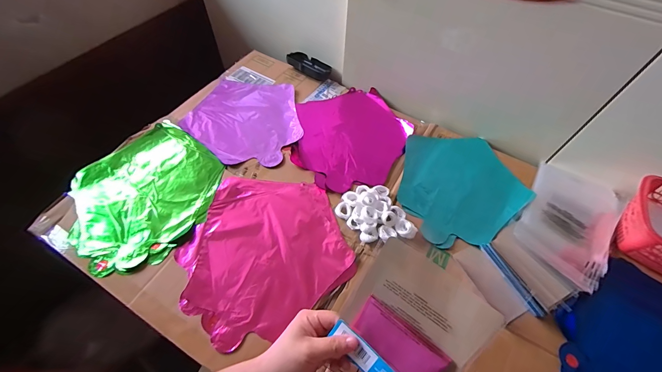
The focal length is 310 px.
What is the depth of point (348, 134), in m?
0.590
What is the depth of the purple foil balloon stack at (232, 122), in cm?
61.2
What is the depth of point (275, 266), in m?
0.465
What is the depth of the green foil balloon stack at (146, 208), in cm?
50.9
